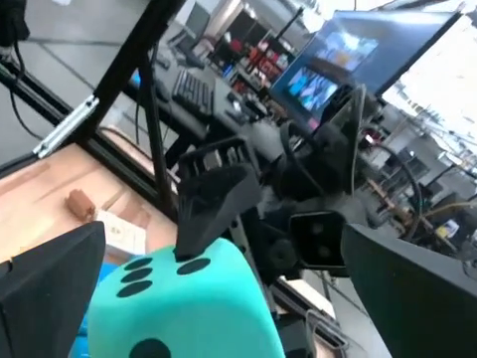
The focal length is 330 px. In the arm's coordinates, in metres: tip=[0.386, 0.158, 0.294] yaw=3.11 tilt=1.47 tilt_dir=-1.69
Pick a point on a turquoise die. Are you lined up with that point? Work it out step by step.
Turquoise die: pixel (176, 309)
Spot straight below the gripper: (157, 303)
Error right in the picture ≈ 0.007 m
Error up in the picture ≈ -0.002 m
Picture right, in the arm's axes = (cos(yaw), sin(yaw)) = (cos(3.11), sin(3.11)) = (-1.000, 0.032)
Picture up, in the arm's axes = (-sin(yaw), cos(yaw)) = (-0.032, -1.000)
Move = error right × picture right + error up × picture up = 0.007 × (-1.000, 0.032) + (-0.002) × (-0.032, -1.000) = (-0.007, 0.002) m
New position = tip + move = (0.386, 0.158) + (-0.007, 0.002) = (0.379, 0.160) m
Distance to move = √((-0.007)² + 0.002²) = 0.007 m
Lined up (within 0.02 m)? 0.007 < 0.02, so yes
